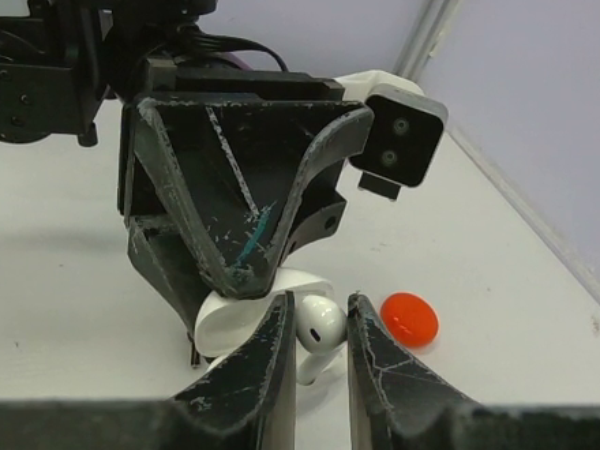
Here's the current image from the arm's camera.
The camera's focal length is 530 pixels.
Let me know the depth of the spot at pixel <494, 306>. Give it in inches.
roughly 19.3 inches

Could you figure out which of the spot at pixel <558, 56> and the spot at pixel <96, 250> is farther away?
the spot at pixel <558, 56>

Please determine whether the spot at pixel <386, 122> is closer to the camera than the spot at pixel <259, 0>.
yes

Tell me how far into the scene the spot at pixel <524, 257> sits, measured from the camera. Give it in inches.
roughly 22.7 inches

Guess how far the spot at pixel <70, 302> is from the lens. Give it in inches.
roughly 13.7 inches

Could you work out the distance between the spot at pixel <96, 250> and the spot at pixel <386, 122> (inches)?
roughly 9.3 inches

